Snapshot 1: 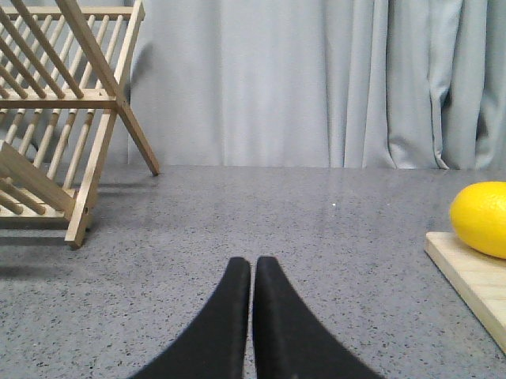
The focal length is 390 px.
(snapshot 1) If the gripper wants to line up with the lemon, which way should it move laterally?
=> Right.
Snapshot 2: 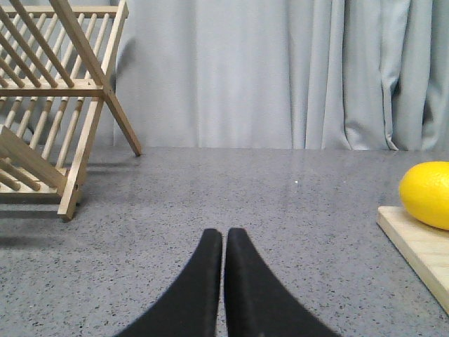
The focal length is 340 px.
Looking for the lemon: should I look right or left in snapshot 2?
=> Right.
